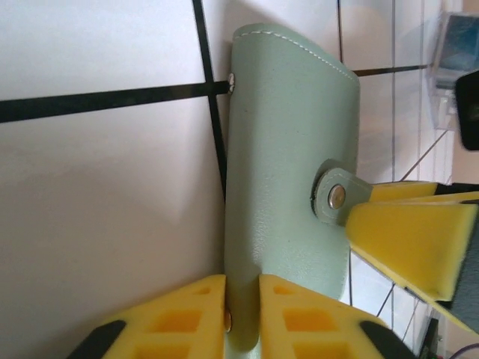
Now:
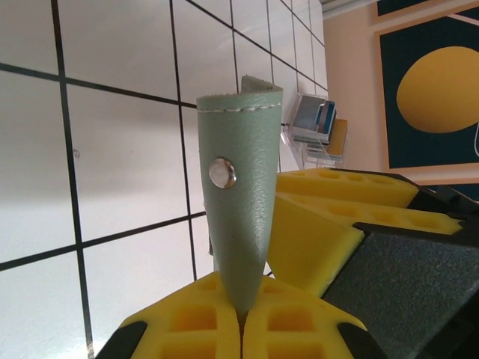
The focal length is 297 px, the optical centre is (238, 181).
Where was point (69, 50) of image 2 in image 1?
[215, 24]
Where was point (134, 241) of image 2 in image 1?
hidden
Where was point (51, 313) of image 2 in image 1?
out of view
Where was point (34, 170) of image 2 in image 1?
[193, 269]
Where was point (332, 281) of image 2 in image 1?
moved
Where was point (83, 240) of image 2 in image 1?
hidden
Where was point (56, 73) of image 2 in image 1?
[203, 80]
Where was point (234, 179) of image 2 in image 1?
moved
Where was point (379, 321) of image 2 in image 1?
moved
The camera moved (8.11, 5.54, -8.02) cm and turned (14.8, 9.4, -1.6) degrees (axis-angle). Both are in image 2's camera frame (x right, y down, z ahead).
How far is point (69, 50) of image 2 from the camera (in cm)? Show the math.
Same point in image 1: (215, 24)
Lens distortion: small
Without the rotation = (215, 24) rotated by (-14.8, -9.4, 1.6) degrees = (172, 109)
Shift in x = 172 - 69 = 103 px
Pixels from centre = 172 - 238 = -66 px
Depth = (focal length * move right - pixels from centre * move ahead) / shift = (297 * 8.11 - (-66) * (-8.02)) / 103 = (2408.67 - 529.32) / 103 = 1879.35 / 103 = 18.2 cm
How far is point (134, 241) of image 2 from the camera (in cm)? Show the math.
Same point in image 1: hidden, so can't triangulate
Depth by eye: about 21.1 cm
